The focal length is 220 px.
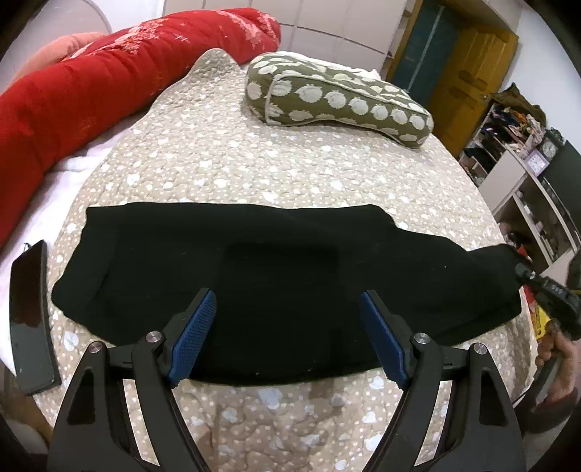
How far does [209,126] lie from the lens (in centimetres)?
32.5

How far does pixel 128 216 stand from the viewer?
163 millimetres

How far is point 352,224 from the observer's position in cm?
21.3

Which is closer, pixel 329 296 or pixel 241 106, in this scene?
pixel 329 296

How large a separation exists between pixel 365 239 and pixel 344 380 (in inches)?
5.01

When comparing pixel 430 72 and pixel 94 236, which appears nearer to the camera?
pixel 94 236

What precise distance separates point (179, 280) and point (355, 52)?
2.24 m

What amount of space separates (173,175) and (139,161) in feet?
0.21

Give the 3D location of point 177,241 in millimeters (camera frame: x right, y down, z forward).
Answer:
(-83, 3, 154)

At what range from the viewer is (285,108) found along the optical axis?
32.7 cm

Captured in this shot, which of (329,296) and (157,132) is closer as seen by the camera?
(329,296)

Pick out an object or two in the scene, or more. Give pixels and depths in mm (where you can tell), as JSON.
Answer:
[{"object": "black phone", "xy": [31, 320]}, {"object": "beige dotted quilt", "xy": [254, 163], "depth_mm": 279}, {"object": "long red bolster", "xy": [109, 80]}, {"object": "yellow door", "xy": [468, 80]}]

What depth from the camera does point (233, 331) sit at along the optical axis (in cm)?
14.0

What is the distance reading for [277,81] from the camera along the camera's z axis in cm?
29.4

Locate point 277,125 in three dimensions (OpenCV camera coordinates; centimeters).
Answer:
(-1.8, -19.9, 36.3)

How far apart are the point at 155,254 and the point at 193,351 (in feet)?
0.33

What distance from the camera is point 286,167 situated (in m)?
0.29

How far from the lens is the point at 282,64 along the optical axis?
30.2 centimetres
